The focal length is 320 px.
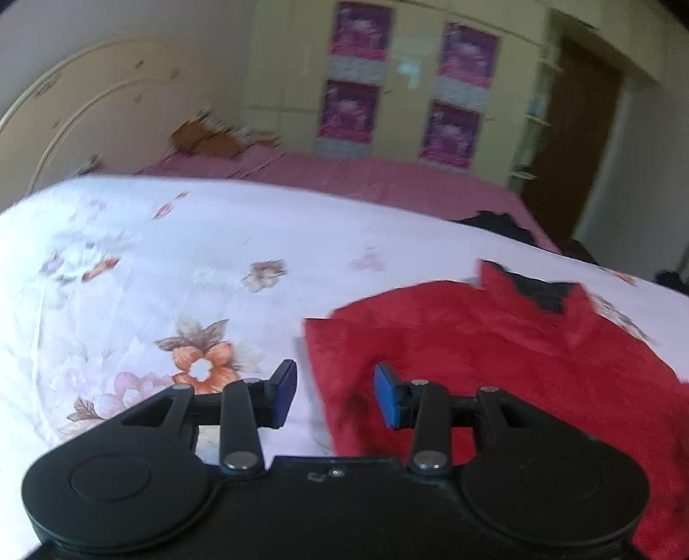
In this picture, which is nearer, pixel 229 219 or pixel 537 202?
pixel 229 219

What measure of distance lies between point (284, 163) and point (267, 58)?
100.7 centimetres

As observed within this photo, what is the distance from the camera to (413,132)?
1.985 m

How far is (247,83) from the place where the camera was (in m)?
1.854

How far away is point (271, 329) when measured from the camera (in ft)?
0.813

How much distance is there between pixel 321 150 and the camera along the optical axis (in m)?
2.125

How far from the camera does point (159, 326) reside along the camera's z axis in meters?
0.225

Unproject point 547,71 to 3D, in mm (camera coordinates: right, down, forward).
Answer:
(1708, -1815, 1731)

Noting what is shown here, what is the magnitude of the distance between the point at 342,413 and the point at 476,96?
7.594 feet

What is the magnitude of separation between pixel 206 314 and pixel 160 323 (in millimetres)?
40

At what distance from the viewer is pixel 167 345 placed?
213 millimetres

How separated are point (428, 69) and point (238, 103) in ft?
4.283

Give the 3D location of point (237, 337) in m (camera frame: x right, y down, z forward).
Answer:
(-0.078, 0.034, 0.234)

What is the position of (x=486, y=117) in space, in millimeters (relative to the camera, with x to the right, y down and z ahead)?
(1028, -1225, 1831)

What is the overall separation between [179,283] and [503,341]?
11.29 inches

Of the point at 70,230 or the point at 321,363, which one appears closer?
the point at 321,363

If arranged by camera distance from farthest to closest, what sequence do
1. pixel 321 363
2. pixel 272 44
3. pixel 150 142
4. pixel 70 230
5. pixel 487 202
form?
pixel 272 44 → pixel 487 202 → pixel 150 142 → pixel 70 230 → pixel 321 363

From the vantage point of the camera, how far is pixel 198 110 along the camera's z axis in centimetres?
139.4

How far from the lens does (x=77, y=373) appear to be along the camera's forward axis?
17.0cm

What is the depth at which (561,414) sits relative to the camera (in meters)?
0.187

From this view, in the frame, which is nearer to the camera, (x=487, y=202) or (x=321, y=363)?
(x=321, y=363)

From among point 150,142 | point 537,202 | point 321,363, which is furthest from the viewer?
point 537,202

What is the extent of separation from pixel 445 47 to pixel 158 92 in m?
1.761
